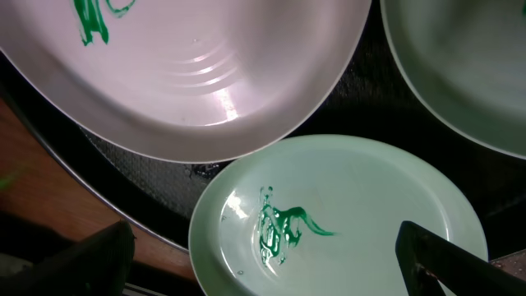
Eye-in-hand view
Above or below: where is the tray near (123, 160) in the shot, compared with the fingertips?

above

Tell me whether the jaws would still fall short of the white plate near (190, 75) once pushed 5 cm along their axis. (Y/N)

Y

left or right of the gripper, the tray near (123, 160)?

left

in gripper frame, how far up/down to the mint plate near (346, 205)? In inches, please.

down by 1.5 in

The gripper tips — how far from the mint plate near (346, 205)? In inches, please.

approximately 3.9 in

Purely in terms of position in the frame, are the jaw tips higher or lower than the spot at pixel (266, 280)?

higher

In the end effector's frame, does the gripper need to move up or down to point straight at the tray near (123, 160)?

down

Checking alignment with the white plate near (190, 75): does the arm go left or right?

left

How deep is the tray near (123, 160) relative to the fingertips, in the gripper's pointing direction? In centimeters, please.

approximately 10.6 cm

